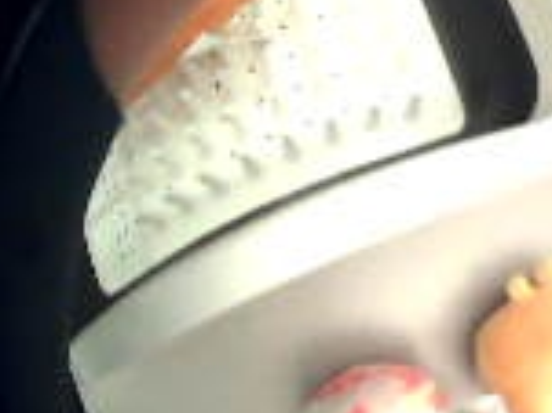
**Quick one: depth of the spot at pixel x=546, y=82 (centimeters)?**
The camera is separated from the spot at pixel x=546, y=82 by 9.3 cm.

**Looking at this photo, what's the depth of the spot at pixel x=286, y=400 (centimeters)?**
Seen from the camera, the spot at pixel x=286, y=400 lies at a depth of 22.7 cm.

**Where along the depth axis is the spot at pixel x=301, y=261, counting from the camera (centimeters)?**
The depth of the spot at pixel x=301, y=261 is 9.5 cm.

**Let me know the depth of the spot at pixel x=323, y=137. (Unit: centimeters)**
The spot at pixel x=323, y=137 sits 19.7 cm from the camera.

